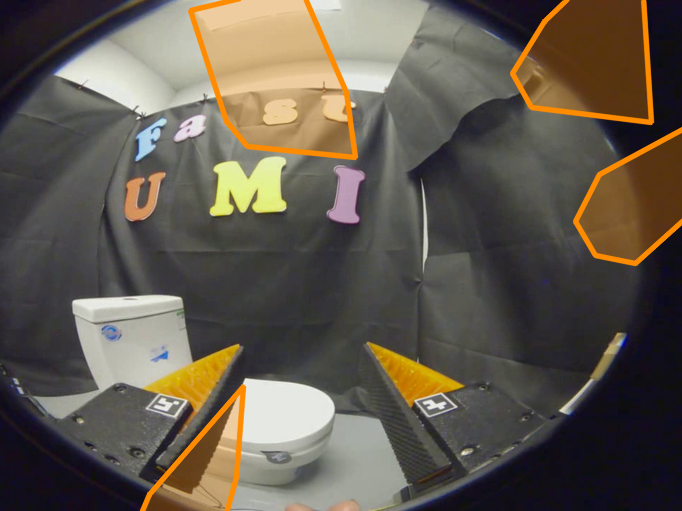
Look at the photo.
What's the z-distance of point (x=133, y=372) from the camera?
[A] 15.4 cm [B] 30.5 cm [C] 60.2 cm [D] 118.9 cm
[B] 30.5 cm
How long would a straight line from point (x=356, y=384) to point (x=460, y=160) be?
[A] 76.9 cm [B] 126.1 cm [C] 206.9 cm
[B] 126.1 cm
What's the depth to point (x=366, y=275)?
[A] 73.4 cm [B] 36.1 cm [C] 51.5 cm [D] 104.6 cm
[D] 104.6 cm
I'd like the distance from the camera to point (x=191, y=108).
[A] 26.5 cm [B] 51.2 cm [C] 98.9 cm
[C] 98.9 cm
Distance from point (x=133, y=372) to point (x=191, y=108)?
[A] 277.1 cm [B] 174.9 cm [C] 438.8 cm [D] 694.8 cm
[B] 174.9 cm
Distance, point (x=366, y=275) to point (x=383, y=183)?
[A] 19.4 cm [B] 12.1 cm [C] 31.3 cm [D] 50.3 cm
[D] 50.3 cm
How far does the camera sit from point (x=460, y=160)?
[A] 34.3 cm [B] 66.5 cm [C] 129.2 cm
[B] 66.5 cm
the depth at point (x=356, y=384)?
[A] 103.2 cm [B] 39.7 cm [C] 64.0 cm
[A] 103.2 cm
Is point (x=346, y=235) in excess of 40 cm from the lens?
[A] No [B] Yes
[B] Yes
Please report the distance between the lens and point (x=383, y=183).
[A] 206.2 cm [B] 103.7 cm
[B] 103.7 cm
